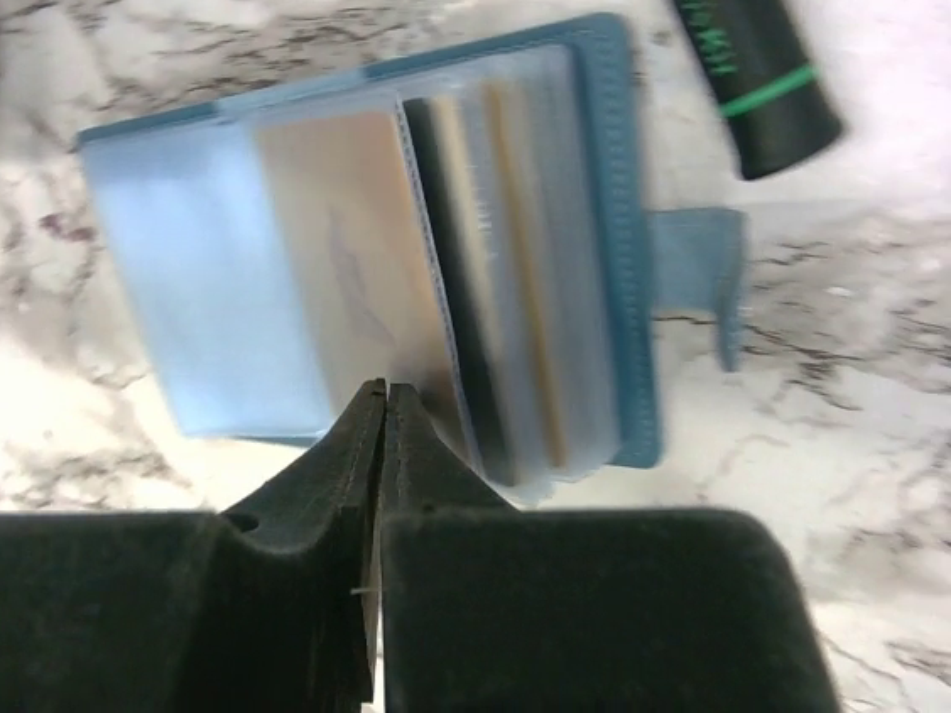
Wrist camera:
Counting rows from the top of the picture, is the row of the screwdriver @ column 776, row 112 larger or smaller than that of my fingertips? Smaller
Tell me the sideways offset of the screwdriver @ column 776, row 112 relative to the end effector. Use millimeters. Right 65 millimetres
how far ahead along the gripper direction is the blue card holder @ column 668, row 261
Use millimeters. About 17 millimetres
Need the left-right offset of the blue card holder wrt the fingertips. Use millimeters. Right 60 millimetres
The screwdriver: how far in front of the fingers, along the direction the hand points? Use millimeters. About 13 millimetres
